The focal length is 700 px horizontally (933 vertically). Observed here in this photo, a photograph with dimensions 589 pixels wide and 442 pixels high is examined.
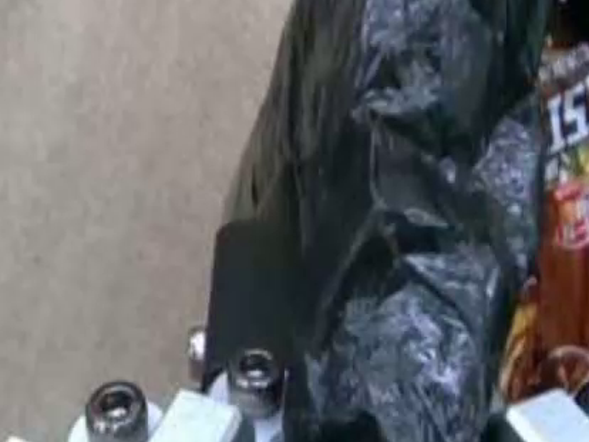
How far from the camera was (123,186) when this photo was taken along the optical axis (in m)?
0.436

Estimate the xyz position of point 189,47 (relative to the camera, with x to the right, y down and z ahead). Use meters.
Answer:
(-0.070, -0.087, 0.463)

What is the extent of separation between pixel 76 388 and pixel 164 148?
0.124 m

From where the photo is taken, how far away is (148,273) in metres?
0.419

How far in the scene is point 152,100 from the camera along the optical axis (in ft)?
1.484

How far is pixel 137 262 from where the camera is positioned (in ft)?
1.383

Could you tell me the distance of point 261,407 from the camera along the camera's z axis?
96mm

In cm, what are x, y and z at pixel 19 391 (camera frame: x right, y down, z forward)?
(-16.1, 7.5, 40.1)

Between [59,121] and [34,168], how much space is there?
28 mm

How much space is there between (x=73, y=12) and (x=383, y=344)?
17.16 inches

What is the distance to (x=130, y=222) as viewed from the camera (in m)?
0.429

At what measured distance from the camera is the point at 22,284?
419mm

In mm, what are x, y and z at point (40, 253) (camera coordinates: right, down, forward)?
(-158, 15, 424)

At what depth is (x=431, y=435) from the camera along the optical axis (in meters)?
0.086

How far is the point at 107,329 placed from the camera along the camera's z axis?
410mm
